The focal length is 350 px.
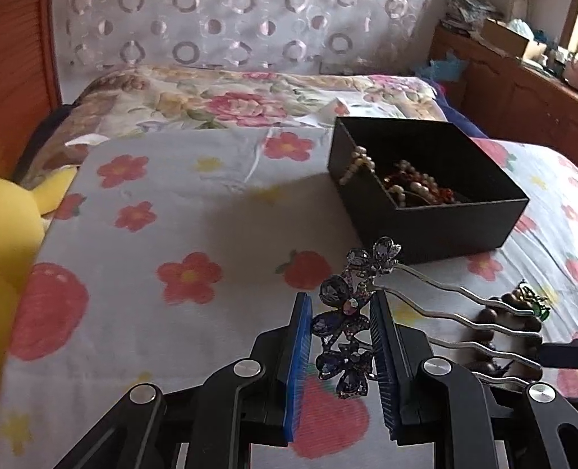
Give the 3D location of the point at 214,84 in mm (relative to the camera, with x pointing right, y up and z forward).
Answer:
(-287, 540, 1165)

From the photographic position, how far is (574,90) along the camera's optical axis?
114.2cm

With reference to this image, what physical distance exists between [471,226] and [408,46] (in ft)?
7.156

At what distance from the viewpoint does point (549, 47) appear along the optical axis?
4.361 ft

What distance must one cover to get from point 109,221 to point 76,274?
0.186 feet

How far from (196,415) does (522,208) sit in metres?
0.266

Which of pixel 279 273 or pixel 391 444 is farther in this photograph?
pixel 279 273

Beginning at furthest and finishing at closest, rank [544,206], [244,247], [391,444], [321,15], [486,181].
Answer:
[321,15] → [544,206] → [486,181] → [244,247] → [391,444]

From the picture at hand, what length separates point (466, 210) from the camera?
211 millimetres

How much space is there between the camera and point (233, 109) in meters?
1.027

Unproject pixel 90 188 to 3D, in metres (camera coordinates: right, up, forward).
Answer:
(-0.187, 0.039, 0.283)

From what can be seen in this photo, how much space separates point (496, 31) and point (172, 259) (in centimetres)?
201.8

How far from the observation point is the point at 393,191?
0.275m

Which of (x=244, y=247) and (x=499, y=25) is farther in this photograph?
(x=499, y=25)

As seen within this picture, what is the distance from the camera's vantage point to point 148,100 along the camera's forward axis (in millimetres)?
994

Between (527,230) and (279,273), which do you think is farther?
(527,230)

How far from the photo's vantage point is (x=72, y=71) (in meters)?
1.637

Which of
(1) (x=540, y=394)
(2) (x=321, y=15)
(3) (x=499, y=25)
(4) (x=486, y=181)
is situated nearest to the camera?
(1) (x=540, y=394)

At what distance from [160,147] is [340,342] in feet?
0.954

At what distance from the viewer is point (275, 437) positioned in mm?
70

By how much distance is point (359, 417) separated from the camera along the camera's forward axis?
0.161 metres

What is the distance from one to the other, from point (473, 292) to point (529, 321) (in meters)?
0.049

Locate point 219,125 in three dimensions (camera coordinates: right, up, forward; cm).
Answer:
(-20.2, 30.3, 92.8)
